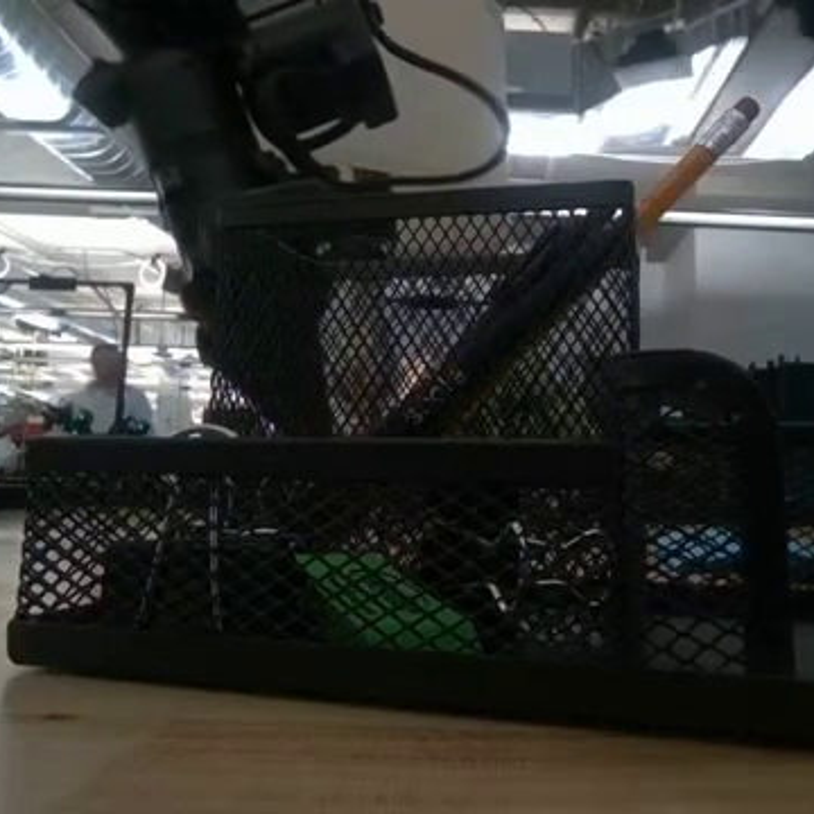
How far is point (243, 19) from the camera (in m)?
0.36
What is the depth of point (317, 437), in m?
0.36
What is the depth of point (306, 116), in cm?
37.7
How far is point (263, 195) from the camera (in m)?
0.29
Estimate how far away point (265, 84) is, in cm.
35.9
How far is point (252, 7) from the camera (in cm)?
37.8
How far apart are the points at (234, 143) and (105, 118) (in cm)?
8.5
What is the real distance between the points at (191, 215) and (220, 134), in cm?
4.3
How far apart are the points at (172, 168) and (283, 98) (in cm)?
6.4
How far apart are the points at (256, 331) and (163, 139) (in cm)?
10.8
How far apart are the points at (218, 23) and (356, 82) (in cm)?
7.7
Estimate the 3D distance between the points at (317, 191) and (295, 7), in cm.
12.6
